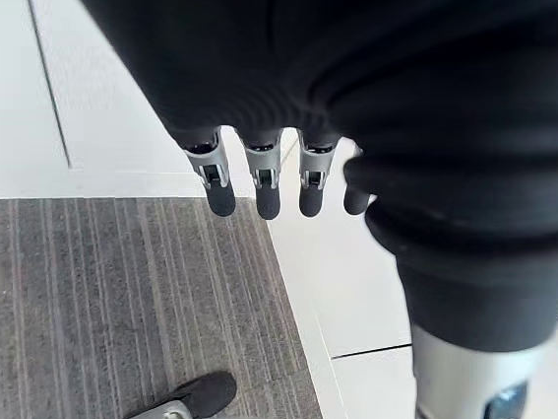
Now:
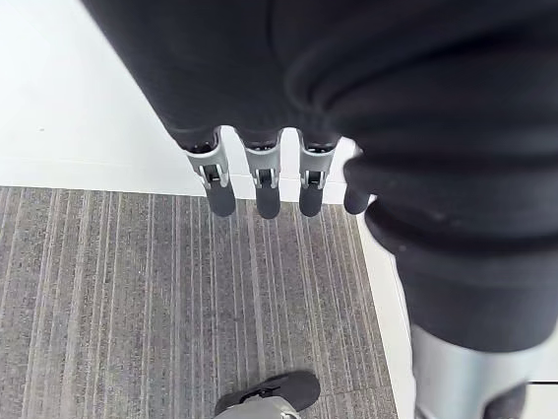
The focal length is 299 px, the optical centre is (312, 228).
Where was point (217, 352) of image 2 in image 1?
[114, 369]
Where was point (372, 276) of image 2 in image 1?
[284, 265]
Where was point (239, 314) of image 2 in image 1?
[138, 324]
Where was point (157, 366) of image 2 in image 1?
[40, 396]
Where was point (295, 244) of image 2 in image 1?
[199, 242]
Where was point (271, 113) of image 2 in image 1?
on the gripper
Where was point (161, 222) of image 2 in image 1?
[28, 231]
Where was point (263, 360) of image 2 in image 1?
[171, 368]
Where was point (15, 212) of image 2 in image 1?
out of view
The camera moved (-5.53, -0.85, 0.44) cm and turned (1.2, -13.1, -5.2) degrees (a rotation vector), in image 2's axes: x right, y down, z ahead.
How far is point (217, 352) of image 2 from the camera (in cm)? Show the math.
Match in image 1: (114, 369)
Lens distortion: small
Corrected for the turn = (114, 369) rotated by (-1.2, 13.1, 5.2) degrees = (189, 346)
Parallax in x = 189 - 217 = -28 px
Pixels from centre = 189 - 312 = -123 px
Depth = (focal length × move right - pixels from centre × move ahead) / parallax = (299 × (-5.53) - (-123) × 0.44) / (-28) = (-1653.47 - (-54.12)) / (-28) = -1599.35 / (-28) = 57.1 cm
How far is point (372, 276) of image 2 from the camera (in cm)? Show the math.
Match in image 1: (284, 265)
Lens distortion: small
Corrected for the turn = (284, 265) rotated by (-1.2, 13.1, 5.2) degrees = (349, 272)
Parallax in x = 349 - 372 = -23 px
Pixels from centre = 349 - 312 = 37 px
Depth = (focal length × move right - pixels from centre × move ahead) / parallax = (299 × (-5.53) - 37 × 0.44) / (-23) = (-1653.47 - 16.28) / (-23) = -1669.75 / (-23) = 72.6 cm
